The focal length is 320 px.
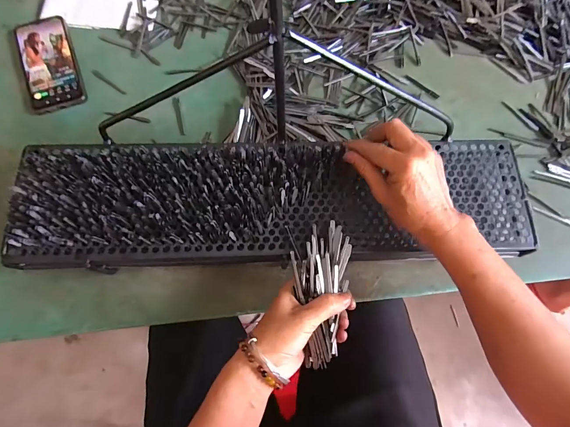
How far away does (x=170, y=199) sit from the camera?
363 millimetres

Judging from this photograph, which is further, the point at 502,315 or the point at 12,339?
the point at 12,339

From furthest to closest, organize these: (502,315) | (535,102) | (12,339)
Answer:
(535,102) → (12,339) → (502,315)

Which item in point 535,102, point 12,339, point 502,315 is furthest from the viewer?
point 535,102

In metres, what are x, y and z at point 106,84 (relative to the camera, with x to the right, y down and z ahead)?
(-0.271, -0.196, 0.508)

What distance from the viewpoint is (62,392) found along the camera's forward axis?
94.6 cm

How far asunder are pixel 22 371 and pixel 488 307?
123.1 centimetres

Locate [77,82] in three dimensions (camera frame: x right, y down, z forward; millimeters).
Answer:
(-313, -198, 507)

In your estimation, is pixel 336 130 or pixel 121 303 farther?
pixel 336 130

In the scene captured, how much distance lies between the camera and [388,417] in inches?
15.33

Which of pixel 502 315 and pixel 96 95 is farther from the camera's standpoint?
pixel 96 95

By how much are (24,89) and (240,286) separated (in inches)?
17.45

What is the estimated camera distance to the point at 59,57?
517mm

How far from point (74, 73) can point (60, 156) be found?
0.20 metres

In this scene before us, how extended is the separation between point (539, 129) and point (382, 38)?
28.5cm

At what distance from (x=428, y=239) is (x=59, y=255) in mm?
393

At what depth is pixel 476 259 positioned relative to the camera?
0.29 metres

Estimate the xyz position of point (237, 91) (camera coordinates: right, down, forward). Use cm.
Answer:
(-7.1, -18.8, 50.4)

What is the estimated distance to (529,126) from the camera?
482 mm

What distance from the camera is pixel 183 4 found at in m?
0.57

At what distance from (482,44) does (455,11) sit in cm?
7.2

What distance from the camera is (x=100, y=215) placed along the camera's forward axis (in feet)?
1.18

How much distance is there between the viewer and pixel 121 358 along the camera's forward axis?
946mm
